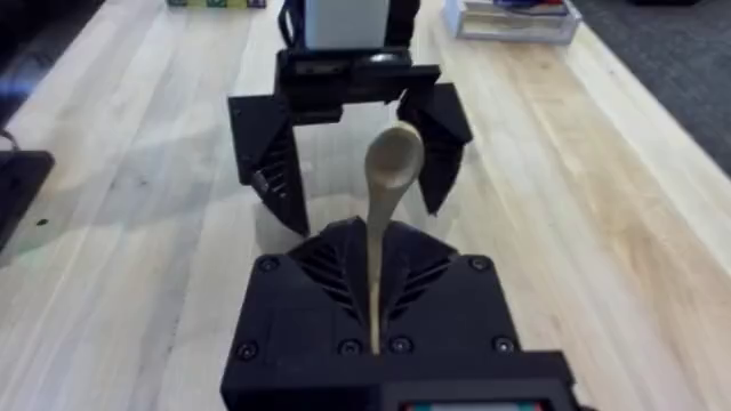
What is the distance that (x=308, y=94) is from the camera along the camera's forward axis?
1.050ft

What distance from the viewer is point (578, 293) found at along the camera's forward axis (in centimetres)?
34.3

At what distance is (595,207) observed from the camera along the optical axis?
41.3cm

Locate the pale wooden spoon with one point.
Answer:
(392,166)

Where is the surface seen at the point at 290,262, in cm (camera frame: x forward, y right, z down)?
(14.6, -2.8, 2.2)

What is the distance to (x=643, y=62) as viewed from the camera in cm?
245.4

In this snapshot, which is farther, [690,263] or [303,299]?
[690,263]

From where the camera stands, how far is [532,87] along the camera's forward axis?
0.558 m

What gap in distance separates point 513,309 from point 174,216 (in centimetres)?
29.7

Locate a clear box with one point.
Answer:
(515, 17)

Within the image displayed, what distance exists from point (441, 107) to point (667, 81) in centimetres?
261.9

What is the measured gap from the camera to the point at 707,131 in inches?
79.35

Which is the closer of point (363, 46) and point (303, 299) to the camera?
point (303, 299)

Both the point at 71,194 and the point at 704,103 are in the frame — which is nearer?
the point at 71,194

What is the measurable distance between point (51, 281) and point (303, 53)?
25.7 cm

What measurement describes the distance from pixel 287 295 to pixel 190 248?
24.8 centimetres

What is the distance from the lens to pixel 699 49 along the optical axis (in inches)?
102.86

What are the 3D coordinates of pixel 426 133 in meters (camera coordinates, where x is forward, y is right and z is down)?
(0.326, 0.044, -0.052)

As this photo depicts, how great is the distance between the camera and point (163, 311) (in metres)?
0.307
